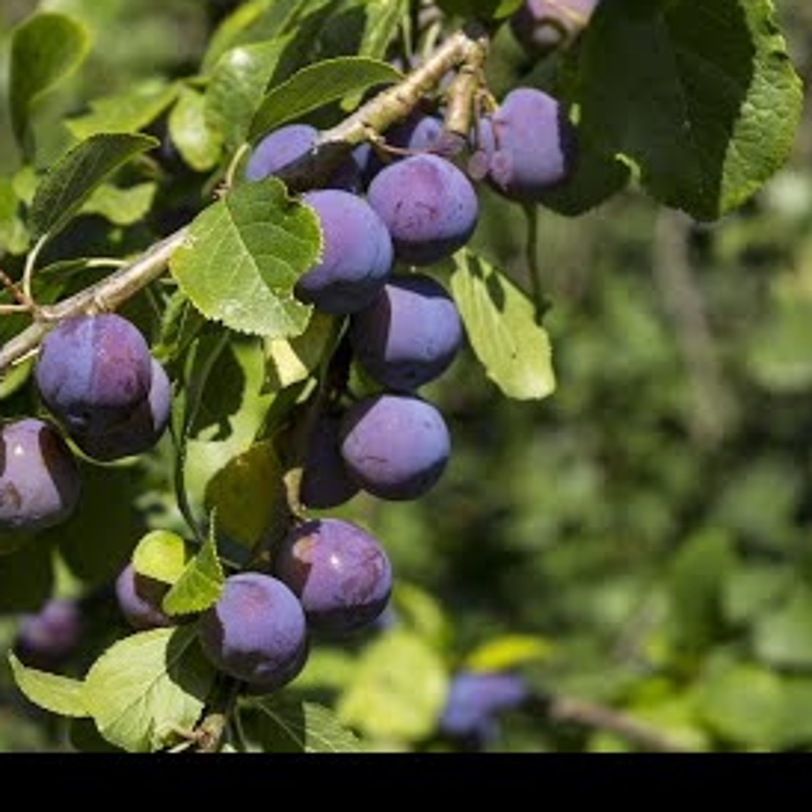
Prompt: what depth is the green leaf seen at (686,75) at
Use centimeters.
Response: approx. 69.6 cm

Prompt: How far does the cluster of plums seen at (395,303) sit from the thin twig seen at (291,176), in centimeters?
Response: approx. 3.8 cm

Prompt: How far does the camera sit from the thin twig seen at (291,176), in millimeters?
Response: approx. 659 mm

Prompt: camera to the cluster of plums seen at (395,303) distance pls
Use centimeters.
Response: approx. 66.5 cm

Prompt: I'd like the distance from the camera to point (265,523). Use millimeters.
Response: approx. 672 mm

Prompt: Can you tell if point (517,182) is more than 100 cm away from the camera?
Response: nope

